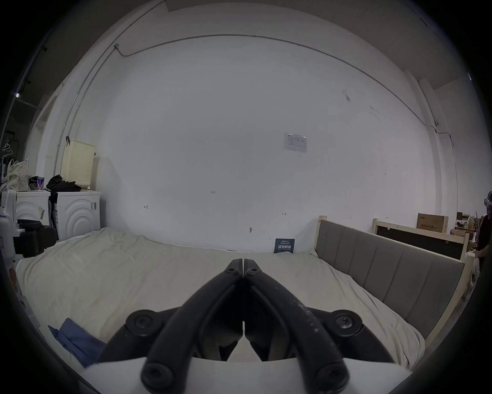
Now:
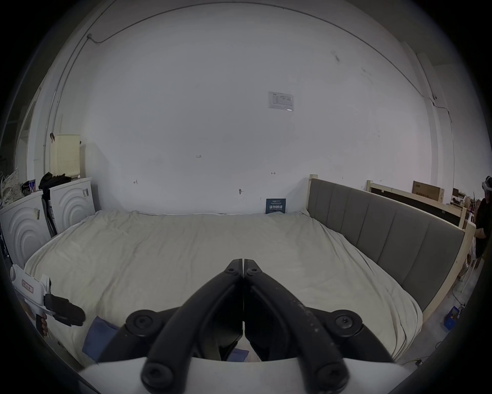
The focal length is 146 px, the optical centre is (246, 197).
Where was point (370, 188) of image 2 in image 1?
[377, 227]
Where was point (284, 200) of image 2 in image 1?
[292, 240]
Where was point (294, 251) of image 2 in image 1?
[304, 293]
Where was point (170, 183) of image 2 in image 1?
[181, 214]
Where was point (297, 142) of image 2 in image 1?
[308, 184]
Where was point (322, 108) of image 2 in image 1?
[333, 150]
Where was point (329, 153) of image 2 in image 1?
[338, 194]
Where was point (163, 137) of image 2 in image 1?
[179, 167]
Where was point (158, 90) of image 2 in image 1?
[178, 120]
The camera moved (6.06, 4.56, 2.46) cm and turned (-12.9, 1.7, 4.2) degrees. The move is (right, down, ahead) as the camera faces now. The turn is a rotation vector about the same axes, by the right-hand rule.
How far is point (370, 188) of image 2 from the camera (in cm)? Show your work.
Match in image 1: (377, 227)
Lens distortion: too large to triangulate
Estimated depth ~ 124.3 cm
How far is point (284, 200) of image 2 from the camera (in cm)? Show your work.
Match in image 1: (292, 240)
Lens distortion: small
With the camera's turn undone = (292, 240) rotated by (12.9, -1.7, -4.2) degrees = (287, 203)
Shift in x = 287 - 284 = 3 px, too small to triangulate
Estimated depth ~ 123.9 cm
